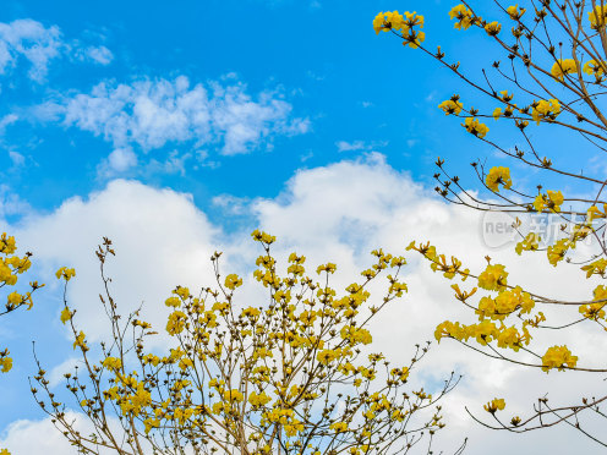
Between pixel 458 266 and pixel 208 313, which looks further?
pixel 208 313

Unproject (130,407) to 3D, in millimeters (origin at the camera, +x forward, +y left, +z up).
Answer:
(4880, 1502, -1563)

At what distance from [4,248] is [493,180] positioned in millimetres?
3053

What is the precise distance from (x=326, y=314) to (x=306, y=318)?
12.4 inches

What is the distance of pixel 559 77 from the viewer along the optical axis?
3562 mm

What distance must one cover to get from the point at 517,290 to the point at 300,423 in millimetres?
2988

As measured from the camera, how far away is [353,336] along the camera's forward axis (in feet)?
19.0

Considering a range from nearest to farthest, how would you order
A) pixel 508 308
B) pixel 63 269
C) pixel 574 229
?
pixel 508 308
pixel 574 229
pixel 63 269

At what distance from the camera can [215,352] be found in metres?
5.90

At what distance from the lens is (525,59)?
3578mm

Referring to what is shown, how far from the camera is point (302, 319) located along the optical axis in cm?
625

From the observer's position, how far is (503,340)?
9.46 ft

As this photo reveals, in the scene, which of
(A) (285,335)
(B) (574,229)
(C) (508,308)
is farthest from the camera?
(A) (285,335)

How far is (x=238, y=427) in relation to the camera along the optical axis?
16.9 feet

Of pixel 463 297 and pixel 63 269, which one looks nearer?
pixel 463 297

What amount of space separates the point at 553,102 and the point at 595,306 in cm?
122

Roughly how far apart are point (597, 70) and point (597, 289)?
149 cm

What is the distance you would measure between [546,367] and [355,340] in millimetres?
2845

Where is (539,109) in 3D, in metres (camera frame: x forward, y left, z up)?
(3.45, -1.36, 0.69)

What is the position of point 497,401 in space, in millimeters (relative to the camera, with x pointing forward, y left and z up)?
(3131, -1024, -927)

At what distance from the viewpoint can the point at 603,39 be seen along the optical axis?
12.3 ft

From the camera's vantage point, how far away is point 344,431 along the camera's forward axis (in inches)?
214

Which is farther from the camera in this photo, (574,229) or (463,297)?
(574,229)
